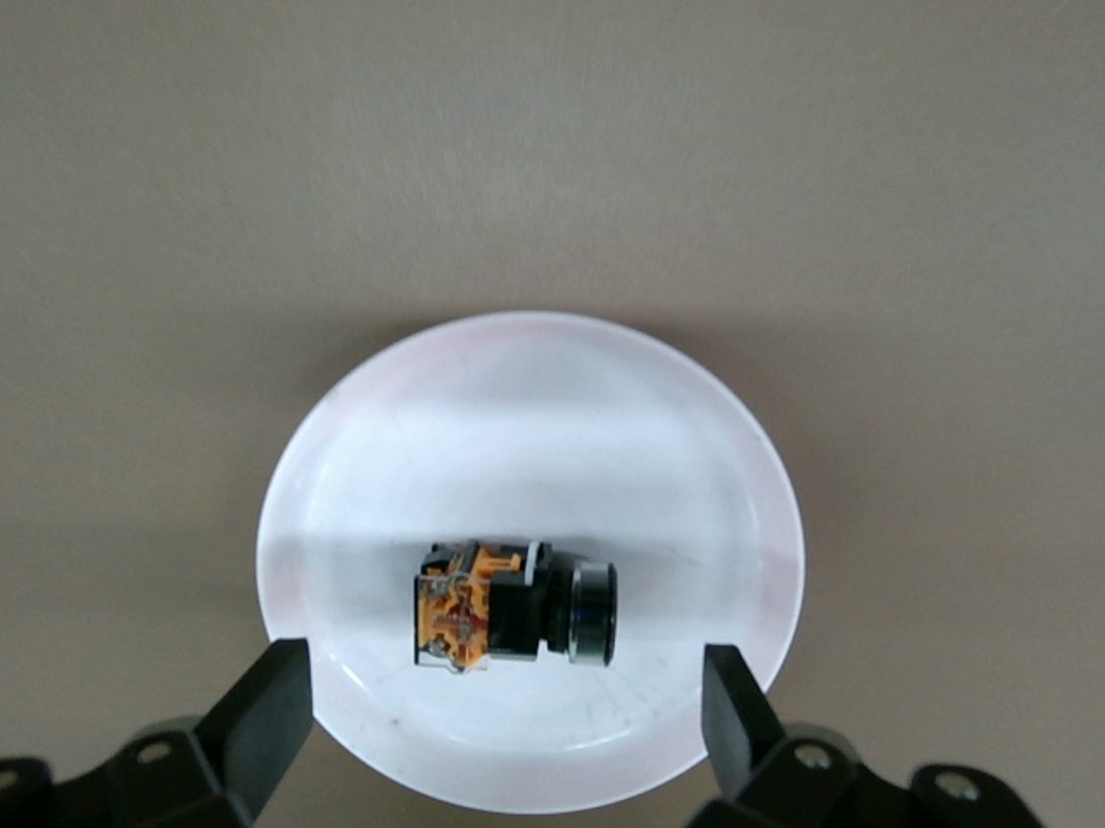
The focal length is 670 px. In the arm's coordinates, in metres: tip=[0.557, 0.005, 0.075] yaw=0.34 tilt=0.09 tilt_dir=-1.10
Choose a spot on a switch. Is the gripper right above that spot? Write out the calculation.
Switch: pixel (510, 606)
Going straight down, the gripper lands at: (520, 563)
Error right in the picture ≈ -0.003 m
Error up in the picture ≈ -0.011 m
Picture right, in the arm's axes = (cos(yaw), sin(yaw)) = (cos(0.34), sin(0.34)) = (0.943, 0.333)
Picture up, in the arm's axes = (-sin(yaw), cos(yaw)) = (-0.333, 0.943)
Move = error right * picture right + error up * picture up = -0.003 * (0.943, 0.333) + (-0.011) * (-0.333, 0.943) = (0.001, -0.011) m
New position = tip + move = (0.557, 0.005) + (0.001, -0.011) = (0.558, -0.006) m
Length of the move = sqrt(0.001^2 + (-0.011)^2) = 0.011 m
Lined up (within 0.02 m)? 0.011 < 0.02, so yes
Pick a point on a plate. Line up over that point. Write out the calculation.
Plate: pixel (518, 414)
Going straight down, the gripper lands at: (520, 563)
Error right in the picture ≈ 0.000 m
Error up in the picture ≈ 0.047 m
Picture right, in the arm's axes = (cos(yaw), sin(yaw)) = (cos(0.34), sin(0.34)) = (0.943, 0.333)
Picture up, in the arm's axes = (-sin(yaw), cos(yaw)) = (-0.333, 0.943)
Move = error right * picture right + error up * picture up = 0.000 * (0.943, 0.333) + 0.047 * (-0.333, 0.943) = (-0.016, 0.044) m
New position = tip + move = (0.557, 0.005) + (-0.016, 0.044) = (0.541, 0.049) m
Length of the move = sqrt((-0.016)^2 + 0.044^2) = 0.047 m
Lined up already (within 0.02 m)? 0.047 >= 0.02, so no
